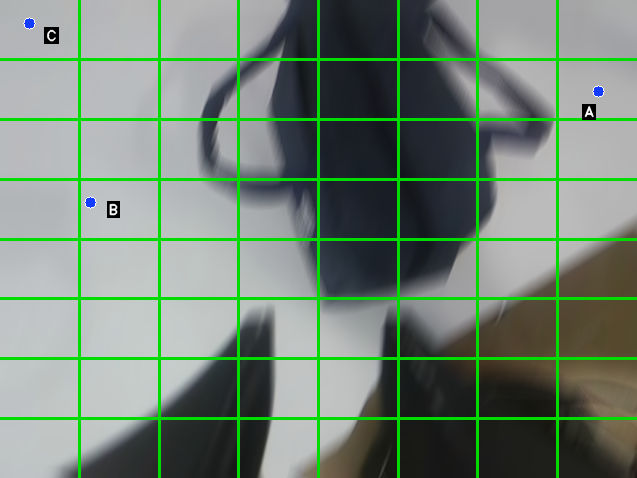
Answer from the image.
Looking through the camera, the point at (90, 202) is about 19.0 in away.
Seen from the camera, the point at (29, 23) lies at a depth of 21.5 in.
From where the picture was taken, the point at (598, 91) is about 21.0 in away.
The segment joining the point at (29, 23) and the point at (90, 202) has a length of 9.1 in.
